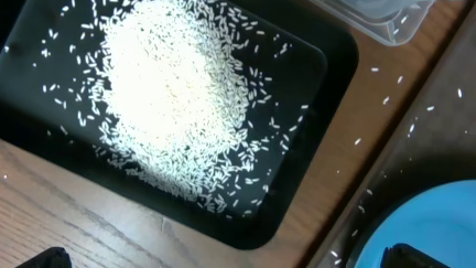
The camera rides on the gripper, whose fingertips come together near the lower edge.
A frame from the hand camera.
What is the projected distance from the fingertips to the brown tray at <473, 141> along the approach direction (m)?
0.215 metres

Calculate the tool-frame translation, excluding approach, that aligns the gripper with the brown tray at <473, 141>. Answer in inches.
Right by 8.8 inches and down by 2.8 inches

